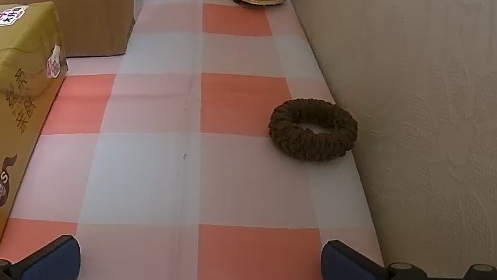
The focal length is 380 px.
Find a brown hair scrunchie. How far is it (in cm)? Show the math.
Pixel: (296, 141)
Edges: (269, 130), (357, 130)
Span in pixels = 357 - 269 = 88 px
Real span: about 4.7 cm
Distance = focal length * real span / span in pixels = 380 * 4.7 / 88 = 20.3 cm
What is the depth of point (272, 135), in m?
0.20
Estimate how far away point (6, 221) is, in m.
0.16
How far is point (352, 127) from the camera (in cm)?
18.4
